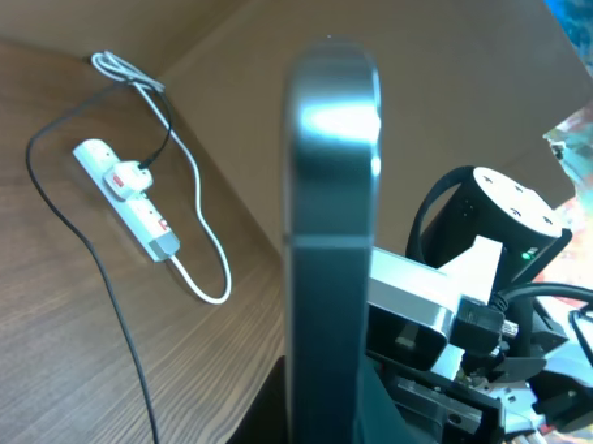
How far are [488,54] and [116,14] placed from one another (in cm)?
73.0

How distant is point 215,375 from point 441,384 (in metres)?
0.479

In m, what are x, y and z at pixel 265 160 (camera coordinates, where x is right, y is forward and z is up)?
(-0.073, 1.022, 0.146)

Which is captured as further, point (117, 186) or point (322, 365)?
point (117, 186)

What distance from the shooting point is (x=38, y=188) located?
534mm

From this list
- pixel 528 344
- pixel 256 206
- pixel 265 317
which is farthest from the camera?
pixel 256 206

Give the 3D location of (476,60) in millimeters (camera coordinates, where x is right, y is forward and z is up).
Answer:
(385, 881, 346)

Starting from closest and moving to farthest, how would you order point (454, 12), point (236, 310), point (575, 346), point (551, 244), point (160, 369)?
1. point (551, 244)
2. point (575, 346)
3. point (160, 369)
4. point (236, 310)
5. point (454, 12)

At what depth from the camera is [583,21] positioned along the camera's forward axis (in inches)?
82.76

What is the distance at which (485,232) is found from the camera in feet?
0.684

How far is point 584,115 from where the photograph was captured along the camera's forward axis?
85.41 inches

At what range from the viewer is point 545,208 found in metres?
0.230

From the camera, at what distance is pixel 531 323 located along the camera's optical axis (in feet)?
0.861

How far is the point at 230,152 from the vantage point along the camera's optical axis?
1.039 meters

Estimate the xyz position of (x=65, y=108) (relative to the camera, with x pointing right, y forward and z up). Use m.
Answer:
(-0.354, 0.671, 0.174)

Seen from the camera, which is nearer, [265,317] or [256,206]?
[265,317]

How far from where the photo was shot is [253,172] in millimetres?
1033

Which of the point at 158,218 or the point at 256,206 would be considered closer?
the point at 158,218

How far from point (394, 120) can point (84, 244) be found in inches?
26.63

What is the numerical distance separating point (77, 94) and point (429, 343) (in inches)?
29.40

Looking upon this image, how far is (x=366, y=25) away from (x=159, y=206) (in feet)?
1.934

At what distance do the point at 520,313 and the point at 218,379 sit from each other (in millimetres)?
458

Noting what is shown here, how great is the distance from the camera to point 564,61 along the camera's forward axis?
842 mm
